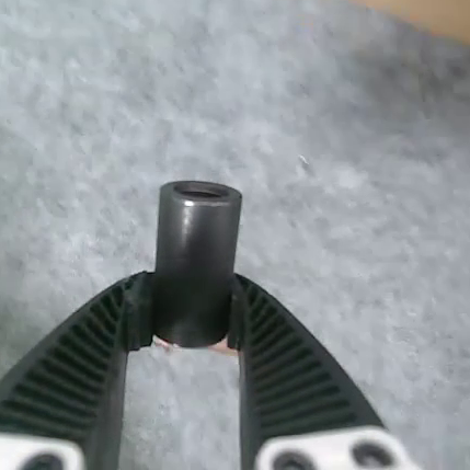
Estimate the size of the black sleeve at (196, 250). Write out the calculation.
Actual size ≈ 4.3 cm
Endpoints: (188, 347), (202, 180)
Size in the image = √((202 − 188)² + (347 − 180)²) = 168 px
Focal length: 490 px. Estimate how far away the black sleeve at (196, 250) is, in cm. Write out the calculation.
Depth = focal length × actual size / size in the image = 490 × 4.3 / 168 = 12.5 cm
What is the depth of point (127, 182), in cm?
23.7
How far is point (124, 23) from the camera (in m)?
0.223
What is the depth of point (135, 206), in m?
0.240
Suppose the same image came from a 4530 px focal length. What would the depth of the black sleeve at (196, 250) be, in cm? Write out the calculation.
Depth = focal length × actual size / size in the image = 4530 × 4.3 / 168 = 115.9 cm
